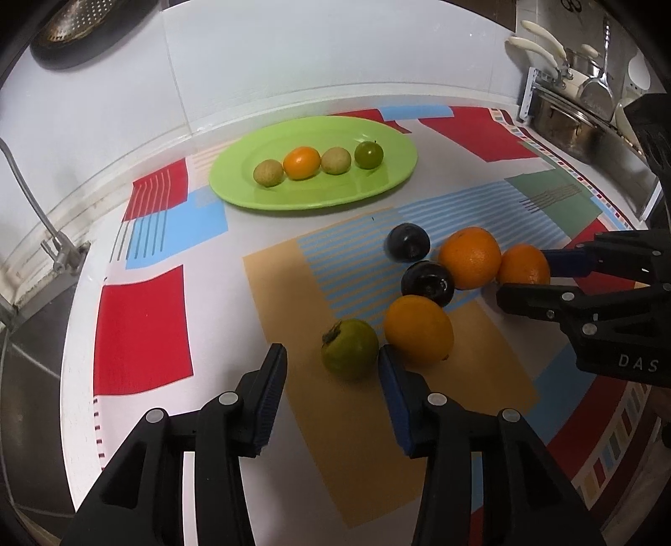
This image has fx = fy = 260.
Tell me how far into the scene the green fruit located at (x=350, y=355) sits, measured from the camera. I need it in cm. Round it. ~11 centimetres
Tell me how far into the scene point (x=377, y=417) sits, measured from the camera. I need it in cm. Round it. ~11 centimetres
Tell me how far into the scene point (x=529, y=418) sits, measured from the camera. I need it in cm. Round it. ~10 centimetres
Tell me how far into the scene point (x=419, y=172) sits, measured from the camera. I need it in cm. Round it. ~24 centimetres
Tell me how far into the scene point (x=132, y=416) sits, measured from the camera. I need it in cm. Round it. ~11 centimetres
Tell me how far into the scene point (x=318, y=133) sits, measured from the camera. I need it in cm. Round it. ~29 centimetres
